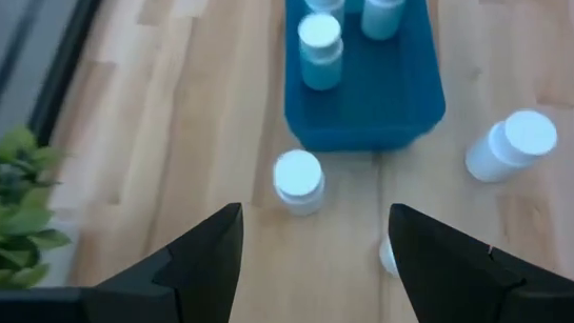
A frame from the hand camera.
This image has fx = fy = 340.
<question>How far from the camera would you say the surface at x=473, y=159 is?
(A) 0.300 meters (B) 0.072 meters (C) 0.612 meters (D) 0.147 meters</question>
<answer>(A) 0.300 meters</answer>
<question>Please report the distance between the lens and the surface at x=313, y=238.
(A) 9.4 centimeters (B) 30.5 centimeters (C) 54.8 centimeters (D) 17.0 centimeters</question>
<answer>(B) 30.5 centimeters</answer>
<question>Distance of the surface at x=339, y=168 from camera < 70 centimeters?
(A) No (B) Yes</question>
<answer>(B) Yes</answer>
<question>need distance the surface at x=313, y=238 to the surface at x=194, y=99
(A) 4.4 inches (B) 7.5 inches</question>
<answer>(B) 7.5 inches</answer>
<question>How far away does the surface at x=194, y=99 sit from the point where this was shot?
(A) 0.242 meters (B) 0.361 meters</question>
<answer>(B) 0.361 meters</answer>
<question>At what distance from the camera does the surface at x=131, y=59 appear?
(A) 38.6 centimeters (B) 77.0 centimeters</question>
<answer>(A) 38.6 centimeters</answer>
